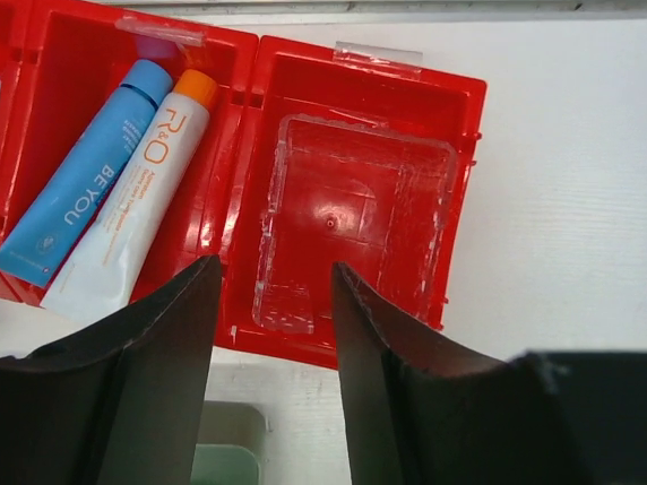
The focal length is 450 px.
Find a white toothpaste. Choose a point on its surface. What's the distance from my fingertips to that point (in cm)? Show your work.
Where the fingertips would meet: at (273, 270), depth ≈ 14.9 cm
White toothpaste: at (93, 286), depth ≈ 26.1 cm
Ahead = object depth − fingertip depth = 26.1 − 14.9 = 11.2 cm
Right of the fingertips ≈ -11.0 cm
Down from the fingertips ≈ 2.3 cm
Distance = √(ahead² + right² + down²) = √(11.2² + (-11.0)² + 2.3²) = 15.9 cm
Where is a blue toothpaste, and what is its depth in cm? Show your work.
Pixel: (35, 248)
Opposite edges: (15, 276), (164, 72)
Span in the image = √((164 − 15)² + (276 − 72)²) = 253 px
Real span ≈ 15.1 cm
Depth = focal length × real span ÷ span in the image = 450 × 15.1 ÷ 253 = 26.9 cm
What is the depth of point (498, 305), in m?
0.306
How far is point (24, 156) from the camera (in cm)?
23.7
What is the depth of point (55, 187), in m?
0.250
